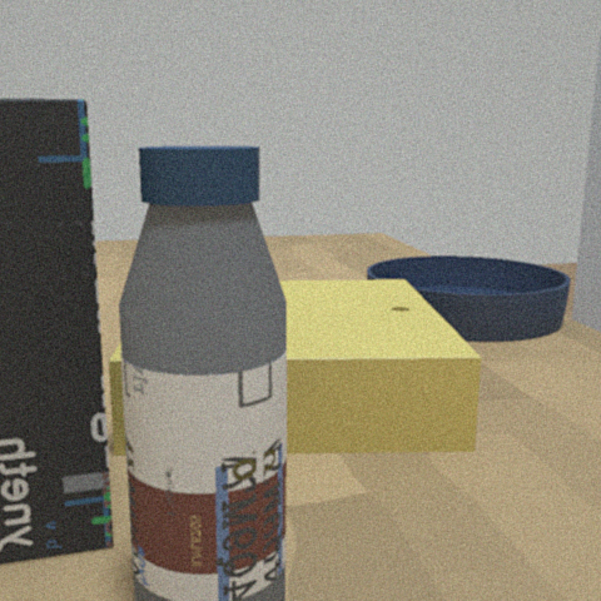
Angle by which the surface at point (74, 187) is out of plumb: 0°
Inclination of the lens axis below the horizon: 14°
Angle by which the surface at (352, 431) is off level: 90°
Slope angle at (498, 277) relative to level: 85°
